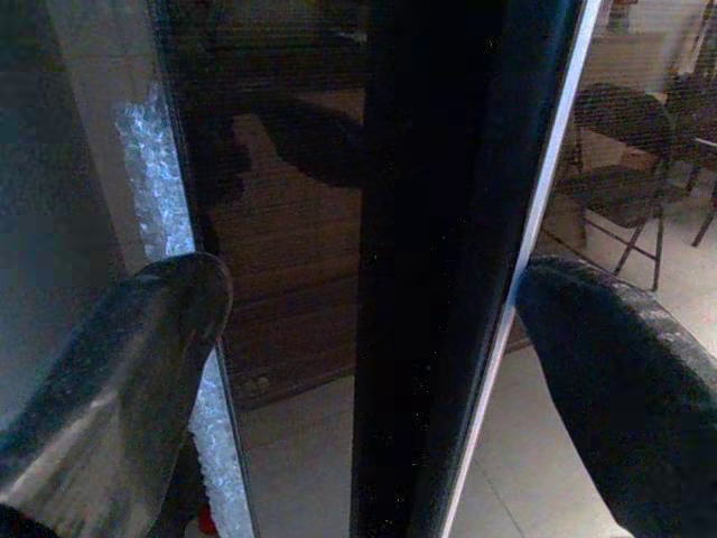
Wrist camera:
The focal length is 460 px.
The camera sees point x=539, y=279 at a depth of 9.5 centimeters.
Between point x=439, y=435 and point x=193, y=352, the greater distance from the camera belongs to point x=439, y=435.
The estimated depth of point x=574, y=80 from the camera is 8.1 centimeters.
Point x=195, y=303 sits 8.0 centimeters from the camera.
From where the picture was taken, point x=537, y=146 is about 8.5 centimeters away.
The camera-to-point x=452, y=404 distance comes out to 12.4 centimeters.
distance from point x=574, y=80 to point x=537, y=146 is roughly 1.3 centimeters
